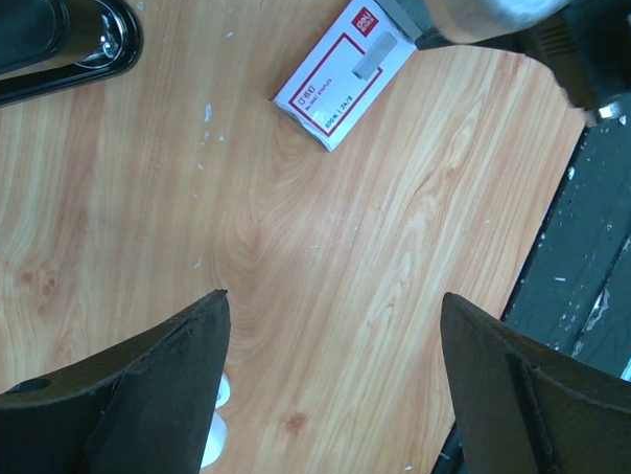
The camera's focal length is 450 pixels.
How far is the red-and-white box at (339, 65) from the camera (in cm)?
21.9
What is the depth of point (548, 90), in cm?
26.0
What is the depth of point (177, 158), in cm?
22.8
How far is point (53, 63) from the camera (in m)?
0.15
